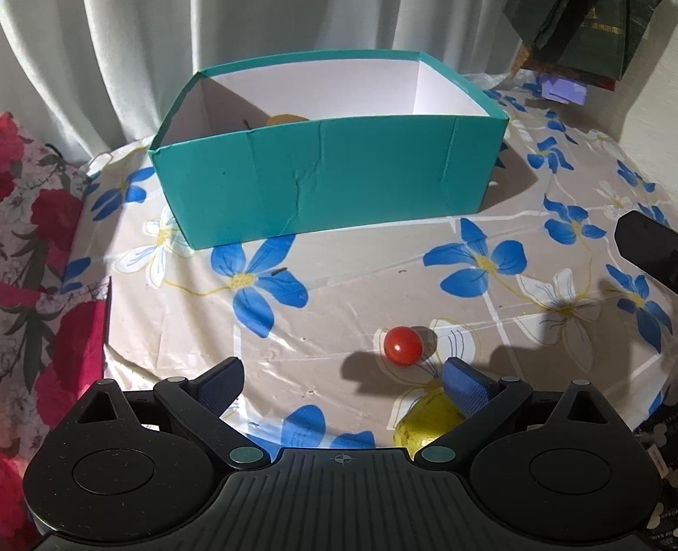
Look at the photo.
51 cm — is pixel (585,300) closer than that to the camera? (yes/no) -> Yes.
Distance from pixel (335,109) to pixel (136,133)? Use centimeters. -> 32.0 cm.
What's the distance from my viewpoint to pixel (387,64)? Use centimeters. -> 34.9 cm.
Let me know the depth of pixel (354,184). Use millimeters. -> 253 mm.
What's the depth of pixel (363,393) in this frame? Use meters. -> 0.204 m.
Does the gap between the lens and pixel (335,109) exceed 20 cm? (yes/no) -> Yes.
